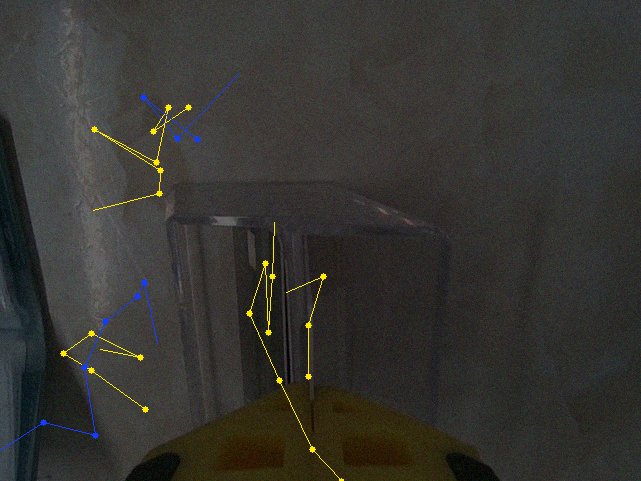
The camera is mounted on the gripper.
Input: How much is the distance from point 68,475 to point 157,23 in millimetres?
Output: 194
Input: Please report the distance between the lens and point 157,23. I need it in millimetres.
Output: 137
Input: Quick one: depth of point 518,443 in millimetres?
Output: 174
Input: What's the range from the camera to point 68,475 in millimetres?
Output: 187
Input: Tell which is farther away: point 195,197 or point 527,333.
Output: point 527,333
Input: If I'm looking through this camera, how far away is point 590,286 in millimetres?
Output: 155
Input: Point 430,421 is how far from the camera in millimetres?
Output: 173
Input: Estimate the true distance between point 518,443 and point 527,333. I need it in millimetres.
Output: 51
